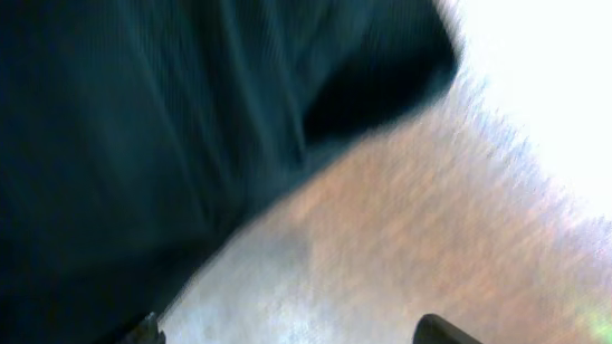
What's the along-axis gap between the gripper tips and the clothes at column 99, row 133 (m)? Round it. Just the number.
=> 0.03
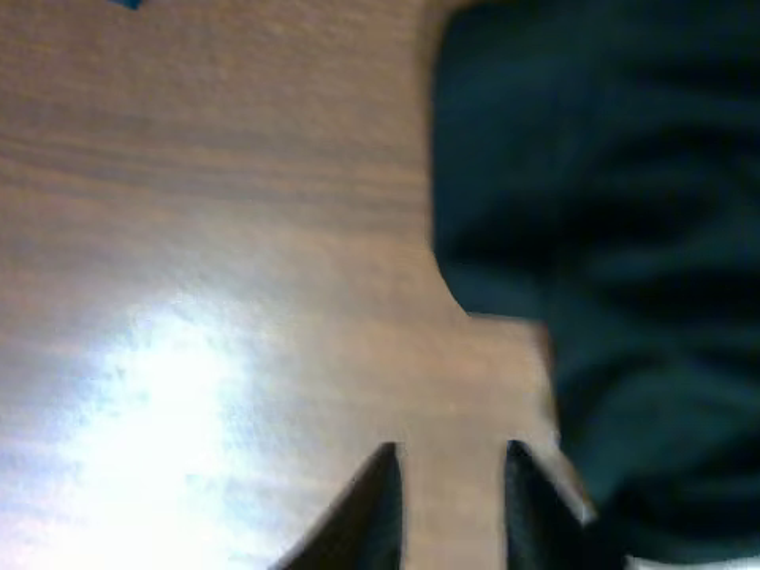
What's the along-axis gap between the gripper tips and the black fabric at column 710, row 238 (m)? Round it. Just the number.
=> 0.16
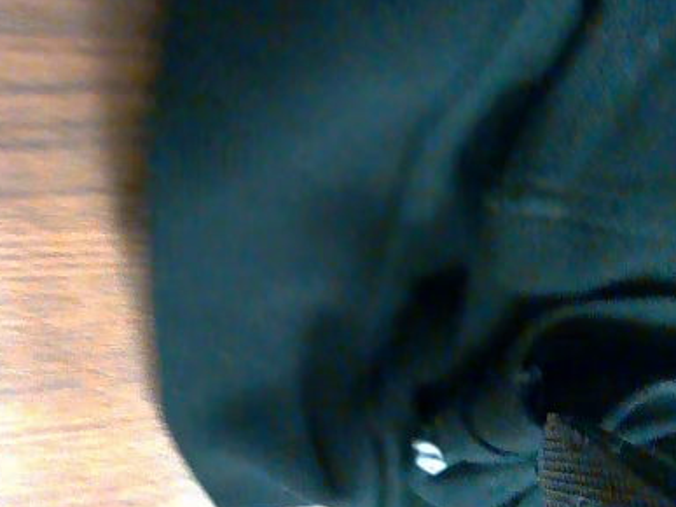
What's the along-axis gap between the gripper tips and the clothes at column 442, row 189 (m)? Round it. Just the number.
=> 0.05
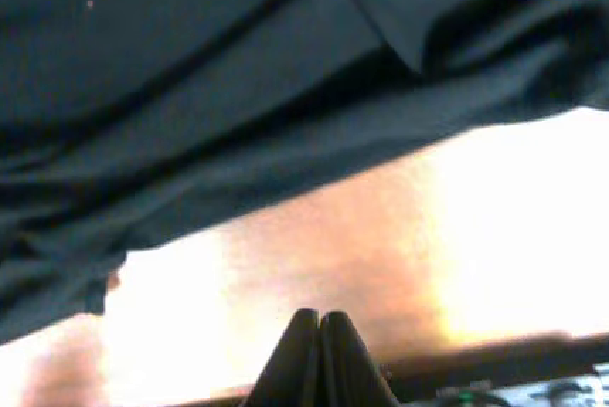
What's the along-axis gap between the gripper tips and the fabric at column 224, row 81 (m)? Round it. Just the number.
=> 0.18
